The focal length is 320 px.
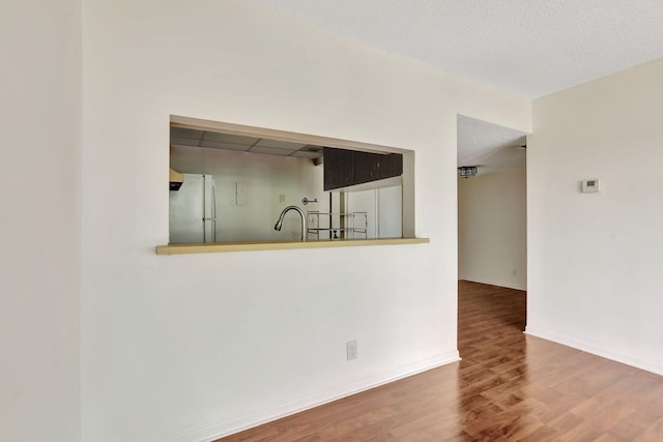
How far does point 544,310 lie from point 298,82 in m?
3.26

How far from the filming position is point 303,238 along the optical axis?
2.38 metres

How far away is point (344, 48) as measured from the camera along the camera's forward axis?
2.20 metres

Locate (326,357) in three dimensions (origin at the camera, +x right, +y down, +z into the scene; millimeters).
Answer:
(-30, 887, 2102)

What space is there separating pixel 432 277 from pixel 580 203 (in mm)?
1693

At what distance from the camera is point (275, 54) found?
1930 mm

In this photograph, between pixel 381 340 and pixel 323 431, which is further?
pixel 381 340

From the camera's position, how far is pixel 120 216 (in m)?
1.53

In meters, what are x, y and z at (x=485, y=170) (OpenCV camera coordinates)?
(2.77, -0.92, 5.84)

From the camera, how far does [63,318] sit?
1.18 m

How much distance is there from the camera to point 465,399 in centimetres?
212

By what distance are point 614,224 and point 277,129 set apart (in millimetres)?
2956

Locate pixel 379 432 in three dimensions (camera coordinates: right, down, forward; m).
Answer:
(0.26, 1.16, 1.78)

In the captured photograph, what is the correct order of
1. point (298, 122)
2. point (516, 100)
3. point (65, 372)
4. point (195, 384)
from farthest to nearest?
1. point (516, 100)
2. point (298, 122)
3. point (195, 384)
4. point (65, 372)

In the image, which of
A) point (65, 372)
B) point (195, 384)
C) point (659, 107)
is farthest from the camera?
point (659, 107)

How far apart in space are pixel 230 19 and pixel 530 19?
1.80 meters

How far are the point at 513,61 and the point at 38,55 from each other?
2.91m

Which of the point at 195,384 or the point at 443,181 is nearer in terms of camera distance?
the point at 195,384

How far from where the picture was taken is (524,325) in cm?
371

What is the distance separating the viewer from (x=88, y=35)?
1.47m

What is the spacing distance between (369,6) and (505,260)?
554 centimetres

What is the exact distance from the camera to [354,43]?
2246 mm
